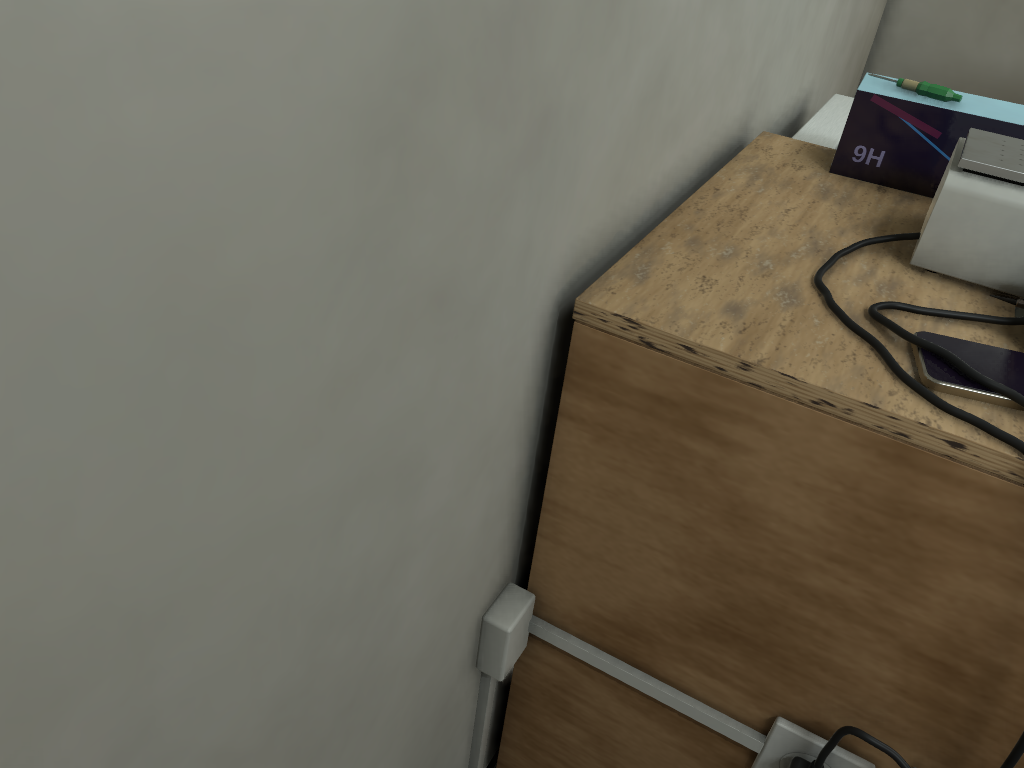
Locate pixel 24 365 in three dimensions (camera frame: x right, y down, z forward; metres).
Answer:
(-0.144, -0.005, 0.240)

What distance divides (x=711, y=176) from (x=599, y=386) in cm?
41.9

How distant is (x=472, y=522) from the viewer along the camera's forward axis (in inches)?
25.26

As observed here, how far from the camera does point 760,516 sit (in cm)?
61.7

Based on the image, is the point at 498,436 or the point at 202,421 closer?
the point at 202,421

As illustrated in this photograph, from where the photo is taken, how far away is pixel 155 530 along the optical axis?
0.317m

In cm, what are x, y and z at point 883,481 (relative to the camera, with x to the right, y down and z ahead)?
(25.3, 6.6, 55.4)

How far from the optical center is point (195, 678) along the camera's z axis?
0.379 m

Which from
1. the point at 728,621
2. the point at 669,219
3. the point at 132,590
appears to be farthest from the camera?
the point at 669,219

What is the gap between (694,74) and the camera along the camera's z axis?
2.400 feet

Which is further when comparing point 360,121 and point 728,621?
point 728,621

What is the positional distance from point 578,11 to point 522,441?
0.335 m

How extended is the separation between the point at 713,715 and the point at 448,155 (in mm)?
568

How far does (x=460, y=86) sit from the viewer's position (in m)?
0.395

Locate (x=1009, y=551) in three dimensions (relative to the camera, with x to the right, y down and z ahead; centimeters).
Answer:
(32.6, 11.0, 53.3)

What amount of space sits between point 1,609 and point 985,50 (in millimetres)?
2111

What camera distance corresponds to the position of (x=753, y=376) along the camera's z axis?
0.567 m

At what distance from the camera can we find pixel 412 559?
22.05 inches

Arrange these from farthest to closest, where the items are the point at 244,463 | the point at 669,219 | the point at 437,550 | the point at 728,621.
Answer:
1. the point at 669,219
2. the point at 728,621
3. the point at 437,550
4. the point at 244,463

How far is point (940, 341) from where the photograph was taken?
23.53 inches

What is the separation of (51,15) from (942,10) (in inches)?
80.70

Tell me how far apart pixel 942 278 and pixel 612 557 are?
37.8 centimetres

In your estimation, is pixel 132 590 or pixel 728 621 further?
pixel 728 621
